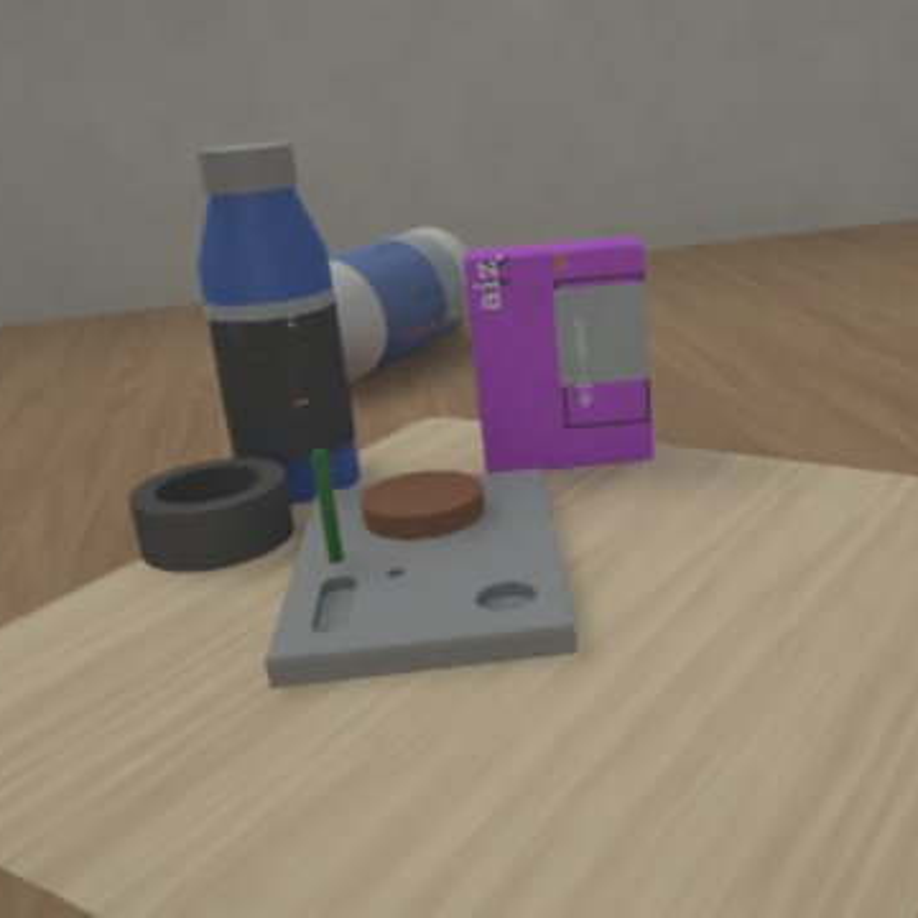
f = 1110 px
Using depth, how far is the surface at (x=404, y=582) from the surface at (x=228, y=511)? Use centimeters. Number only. 7
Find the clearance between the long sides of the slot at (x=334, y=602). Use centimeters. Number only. 1
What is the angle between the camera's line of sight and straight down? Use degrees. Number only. 70
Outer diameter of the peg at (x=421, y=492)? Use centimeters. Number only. 4
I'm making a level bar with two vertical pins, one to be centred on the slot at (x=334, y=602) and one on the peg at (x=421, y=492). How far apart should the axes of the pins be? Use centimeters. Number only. 6
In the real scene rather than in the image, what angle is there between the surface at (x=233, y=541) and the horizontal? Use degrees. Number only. 90
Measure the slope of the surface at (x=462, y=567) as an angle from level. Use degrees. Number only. 0
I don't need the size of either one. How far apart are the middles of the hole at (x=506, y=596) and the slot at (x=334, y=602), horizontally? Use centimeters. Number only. 4
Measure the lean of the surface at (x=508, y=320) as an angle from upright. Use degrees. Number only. 0
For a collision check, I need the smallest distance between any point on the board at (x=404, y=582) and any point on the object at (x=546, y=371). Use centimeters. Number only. 2
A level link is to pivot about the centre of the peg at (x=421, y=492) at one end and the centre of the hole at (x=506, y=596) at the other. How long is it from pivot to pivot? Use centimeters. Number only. 6
